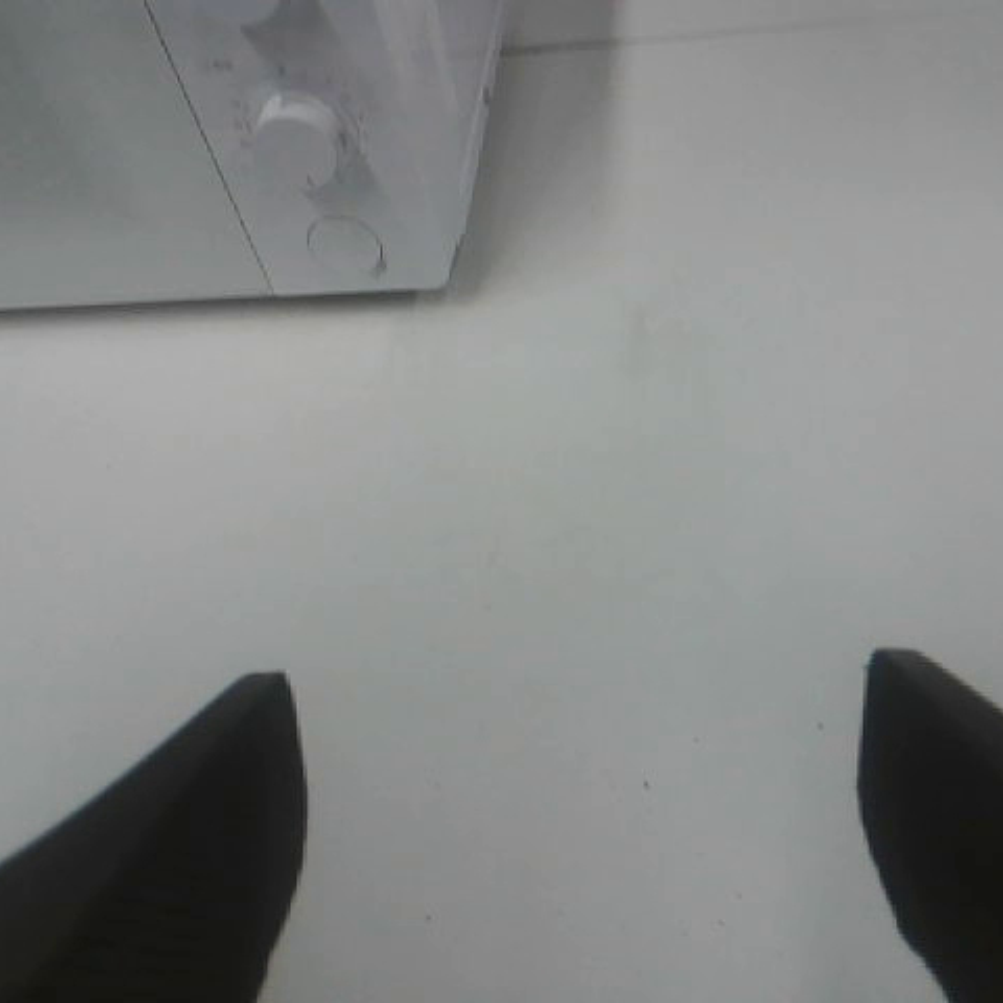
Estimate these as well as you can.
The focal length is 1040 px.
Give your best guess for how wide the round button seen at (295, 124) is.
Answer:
1.4 inches.
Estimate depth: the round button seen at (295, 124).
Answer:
17.4 inches.
